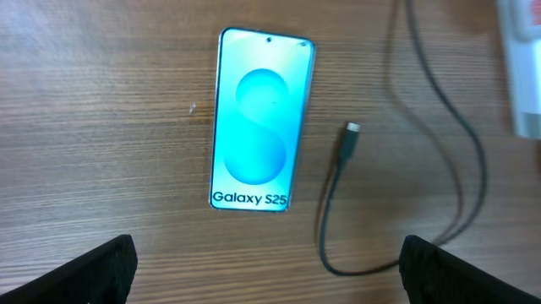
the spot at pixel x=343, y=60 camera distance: 22.2 cm
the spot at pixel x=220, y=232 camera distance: 25.3 cm
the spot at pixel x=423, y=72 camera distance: 23.6 cm
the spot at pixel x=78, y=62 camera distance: 19.2 cm
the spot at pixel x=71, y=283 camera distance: 6.5 cm
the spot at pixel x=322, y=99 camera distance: 22.9 cm
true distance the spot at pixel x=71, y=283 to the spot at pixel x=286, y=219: 20.7 cm
